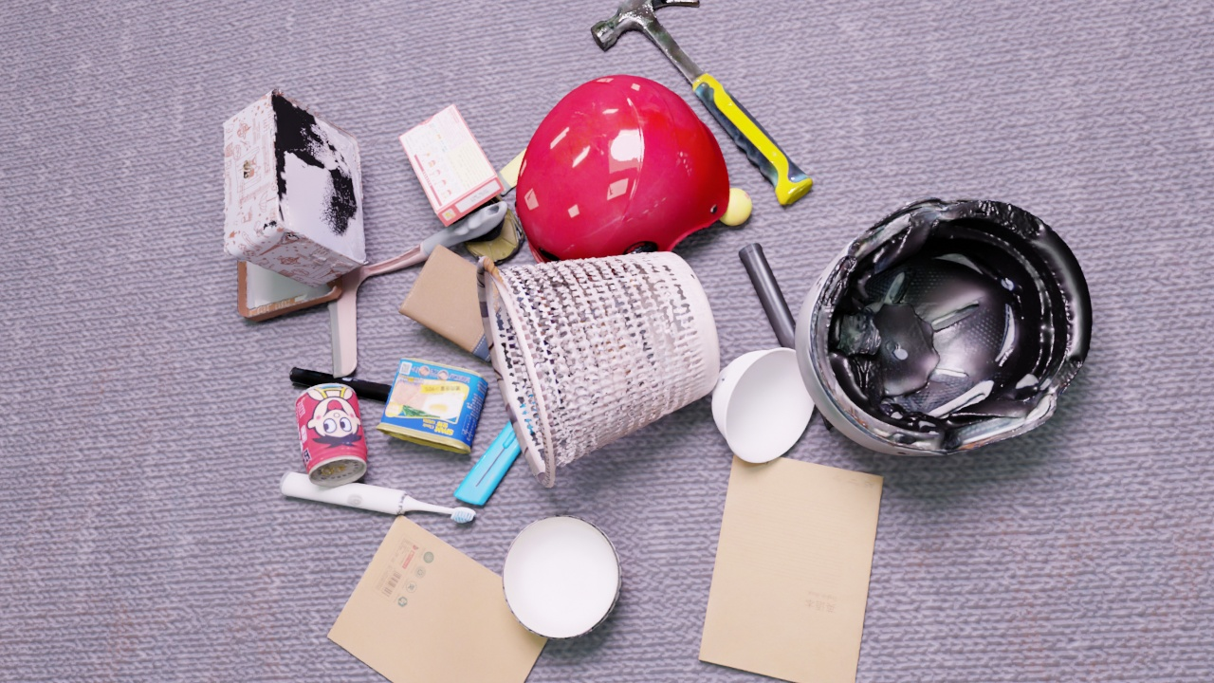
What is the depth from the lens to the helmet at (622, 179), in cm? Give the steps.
Edges: (516, 183), (730, 183)
Real size parallel to the image plane ~ 22.6 cm
Size in the image = 730 - 516 = 214 px
Focal length ~ 870 px
Distance from the camera = focal length * real size / size in the image = 870 * 22.6 / 214 = 91.9 cm
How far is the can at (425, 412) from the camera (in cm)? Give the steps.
Edges: (389, 393), (479, 417)
Real size parallel to the image plane ~ 10.1 cm
Size in the image = sqrt((479 - 389)**2 + (417 - 393)**2) = 93 px
Distance from the camera = focal length * real size / size in the image = 870 * 10.1 / 93 = 94.5 cm
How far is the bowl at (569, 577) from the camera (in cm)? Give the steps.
Edges: (561, 516), (561, 639)
Real size parallel to the image plane ~ 12.2 cm
Size in the image = 639 - 516 = 123 px
Distance from the camera = focal length * real size / size in the image = 870 * 12.2 / 123 = 86.3 cm
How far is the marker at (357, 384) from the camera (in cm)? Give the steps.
Edges: (289, 375), (389, 394)
Real size parallel to the image plane ~ 11.4 cm
Size in the image = sqrt((389 - 289)**2 + (394 - 375)**2) = 102 px
Distance from the camera = focal length * real size / size in the image = 870 * 11.4 / 102 = 97.2 cm
